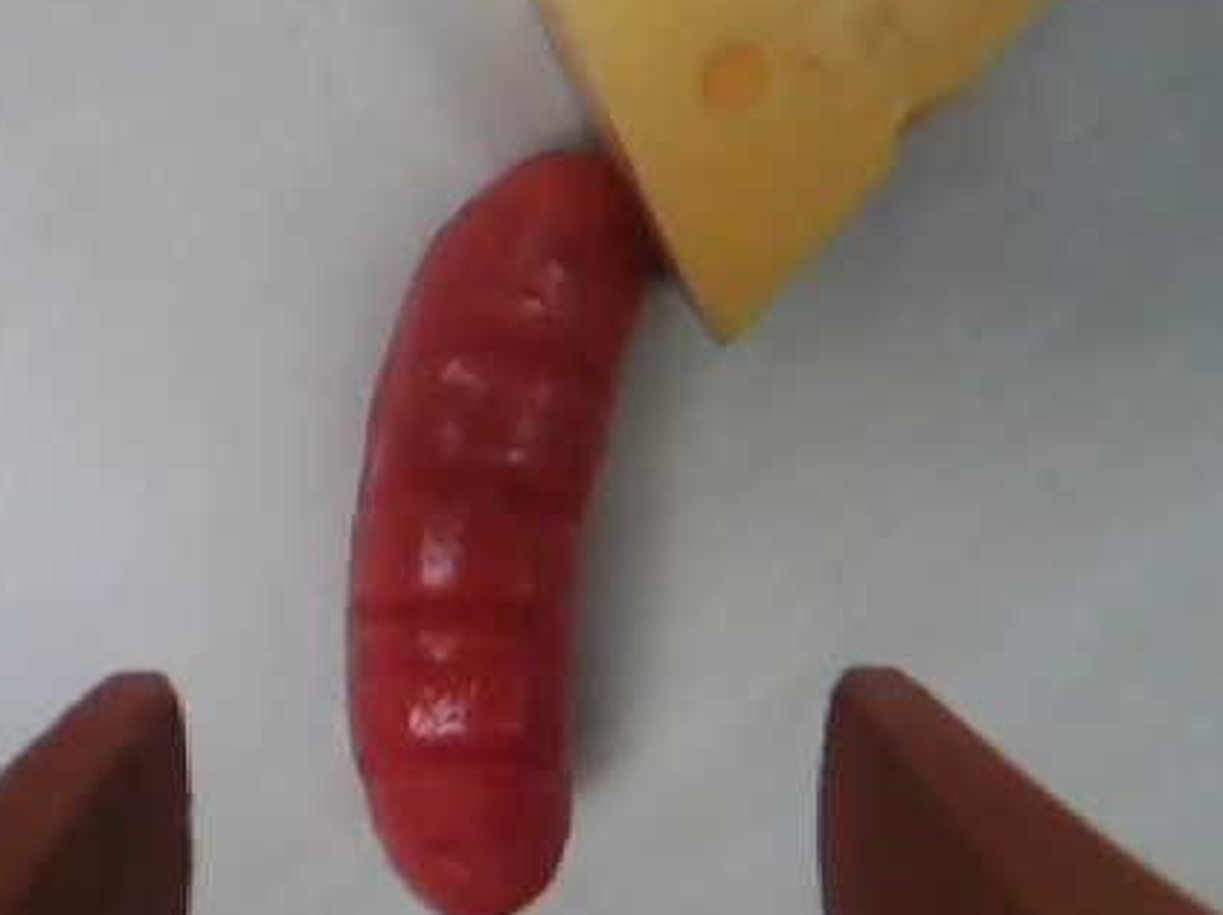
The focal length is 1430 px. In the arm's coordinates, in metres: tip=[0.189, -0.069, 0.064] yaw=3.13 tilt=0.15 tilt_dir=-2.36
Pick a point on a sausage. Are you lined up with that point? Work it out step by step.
Sausage: pixel (480, 556)
Where the gripper would land: (462, 592)
Offset right in the picture ≈ 0.003 m
Offset up in the picture ≈ 0.004 m
Picture right, in the arm's axes = (cos(yaw), sin(yaw)) = (cos(3.13), sin(3.13)) = (-1.000, 0.012)
Picture up, in the arm's axes = (-sin(yaw), cos(yaw)) = (-0.012, -1.000)
Move = offset right · picture right + offset up · picture up = 0.003 · (-1.000, 0.012) + 0.004 · (-0.012, -1.000) = (-0.003, -0.004) m
Goal = tip + move = (0.189, -0.069) + (-0.003, -0.004) = (0.186, -0.073) m
Length of the move = √((-0.003)² + (-0.004)²) = 0.005 m
Lined up (within 0.02 m)? 0.005 < 0.02, so yes
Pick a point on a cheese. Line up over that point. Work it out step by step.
Cheese: pixel (811, 33)
Where the gripper would land: (462, 592)
Offset right in the picture ≈ 0.036 m
Offset up in the picture ≈ 0.061 m
Picture right, in the arm's axes = (cos(yaw), sin(yaw)) = (cos(3.13), sin(3.13)) = (-1.000, 0.012)
Picture up, in the arm's axes = (-sin(yaw), cos(yaw)) = (-0.012, -1.000)
Move = offset right · picture right + offset up · picture up = 0.036 · (-1.000, 0.012) + 0.061 · (-0.012, -1.000) = (-0.037, -0.061) m
Goal = tip + move = (0.189, -0.069) + (-0.037, -0.061) = (0.152, -0.130) m
Length of the move = √((-0.037)² + (-0.061)²) = 0.071 m
Lined up before the move (within 0.02 m)? 0.071 ≥ 0.02, so no
